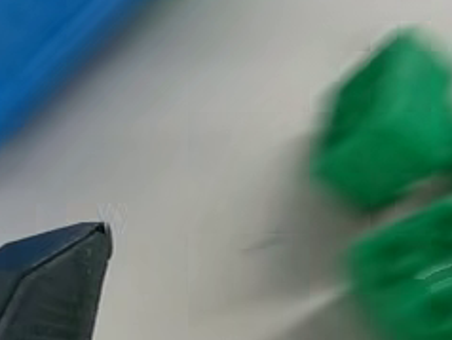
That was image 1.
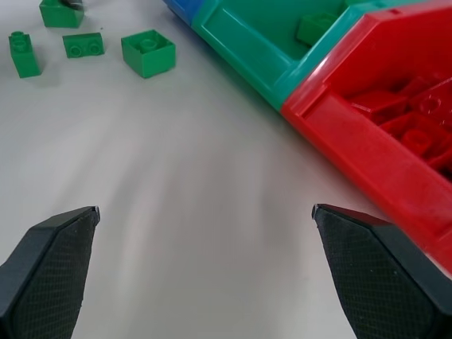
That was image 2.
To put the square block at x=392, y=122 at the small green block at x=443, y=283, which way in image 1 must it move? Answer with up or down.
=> Down.
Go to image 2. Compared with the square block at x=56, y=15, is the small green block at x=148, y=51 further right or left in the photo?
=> Right.
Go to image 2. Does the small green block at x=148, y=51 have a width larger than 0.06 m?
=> No.
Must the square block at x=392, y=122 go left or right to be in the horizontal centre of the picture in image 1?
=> Left.
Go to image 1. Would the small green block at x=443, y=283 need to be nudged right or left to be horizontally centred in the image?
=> Left.
